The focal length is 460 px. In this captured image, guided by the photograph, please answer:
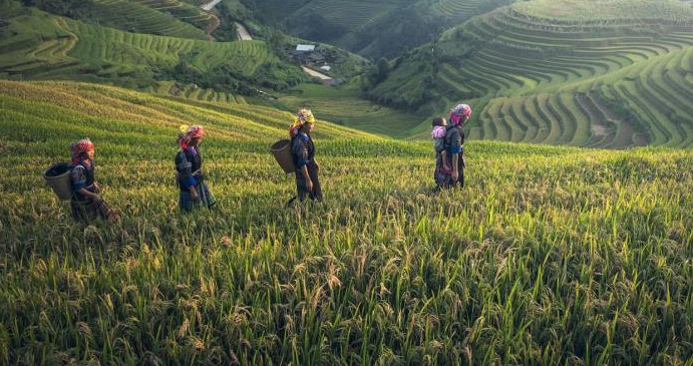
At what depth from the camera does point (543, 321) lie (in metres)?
3.18

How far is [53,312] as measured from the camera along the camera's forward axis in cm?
327

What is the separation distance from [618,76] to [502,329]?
7127 cm

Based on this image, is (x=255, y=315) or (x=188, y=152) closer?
(x=255, y=315)

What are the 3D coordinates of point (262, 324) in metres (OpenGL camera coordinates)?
(-0.56, -0.94, -3.03)

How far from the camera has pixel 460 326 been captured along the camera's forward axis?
3.11 metres

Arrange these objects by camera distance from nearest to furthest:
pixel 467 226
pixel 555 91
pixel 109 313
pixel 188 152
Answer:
pixel 109 313, pixel 467 226, pixel 188 152, pixel 555 91

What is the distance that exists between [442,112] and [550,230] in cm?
7004

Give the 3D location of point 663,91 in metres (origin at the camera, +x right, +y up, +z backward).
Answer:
(37.66, 10.85, -53.77)

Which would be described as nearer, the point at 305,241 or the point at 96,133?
the point at 305,241

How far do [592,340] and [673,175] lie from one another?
23.1 ft

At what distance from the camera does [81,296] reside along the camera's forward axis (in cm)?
342

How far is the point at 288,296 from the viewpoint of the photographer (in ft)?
11.0

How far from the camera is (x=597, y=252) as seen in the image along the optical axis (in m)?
4.01

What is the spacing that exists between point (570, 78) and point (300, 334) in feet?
259

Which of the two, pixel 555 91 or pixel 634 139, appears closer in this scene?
pixel 634 139

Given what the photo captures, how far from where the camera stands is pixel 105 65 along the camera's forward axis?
6119 cm

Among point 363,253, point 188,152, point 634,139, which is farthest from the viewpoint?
point 634,139

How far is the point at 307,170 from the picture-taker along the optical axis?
723 centimetres

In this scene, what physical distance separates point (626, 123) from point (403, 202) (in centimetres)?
5457

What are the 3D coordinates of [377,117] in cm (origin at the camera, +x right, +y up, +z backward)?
(523, 1099, -7661)

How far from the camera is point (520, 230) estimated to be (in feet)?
14.3

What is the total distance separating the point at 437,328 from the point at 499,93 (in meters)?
74.3
